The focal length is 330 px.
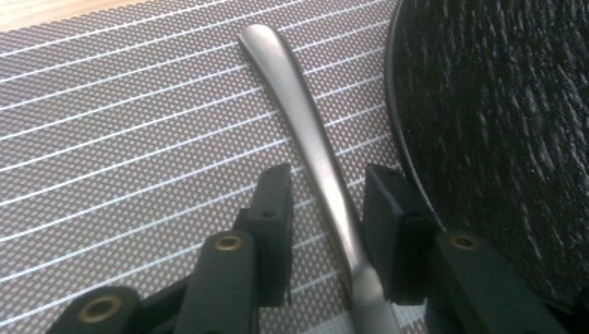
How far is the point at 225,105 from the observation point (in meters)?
0.13

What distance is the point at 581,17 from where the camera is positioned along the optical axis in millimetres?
135

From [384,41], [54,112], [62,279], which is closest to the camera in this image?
[62,279]

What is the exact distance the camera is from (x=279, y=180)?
0.09 m

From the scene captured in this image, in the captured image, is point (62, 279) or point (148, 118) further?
point (148, 118)

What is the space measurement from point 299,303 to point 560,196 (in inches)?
3.71

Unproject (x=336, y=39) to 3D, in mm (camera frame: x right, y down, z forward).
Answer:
(18, -55, 141)

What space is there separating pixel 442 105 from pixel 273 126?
0.06 meters

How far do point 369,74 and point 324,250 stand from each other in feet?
0.25

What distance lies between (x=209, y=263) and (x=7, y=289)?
0.268 ft

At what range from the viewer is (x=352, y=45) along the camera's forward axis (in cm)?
14.1

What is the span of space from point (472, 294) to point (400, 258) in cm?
2.0

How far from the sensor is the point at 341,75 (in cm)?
13.4

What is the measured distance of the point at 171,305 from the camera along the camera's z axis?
2.63 inches

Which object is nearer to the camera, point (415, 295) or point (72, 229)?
point (415, 295)

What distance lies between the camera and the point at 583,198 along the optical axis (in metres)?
0.11

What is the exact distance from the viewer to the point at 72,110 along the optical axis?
12.3 centimetres

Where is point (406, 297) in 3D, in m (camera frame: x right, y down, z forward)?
(0.026, 0.030, 0.074)

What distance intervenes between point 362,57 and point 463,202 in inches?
2.95

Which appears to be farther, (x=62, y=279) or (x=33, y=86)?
(x=33, y=86)

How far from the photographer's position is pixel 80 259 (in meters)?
0.10

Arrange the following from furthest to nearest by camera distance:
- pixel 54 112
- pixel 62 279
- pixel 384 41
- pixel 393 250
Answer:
pixel 384 41, pixel 54 112, pixel 62 279, pixel 393 250

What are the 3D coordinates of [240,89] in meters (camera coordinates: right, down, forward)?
(-0.021, -0.031, 0.130)
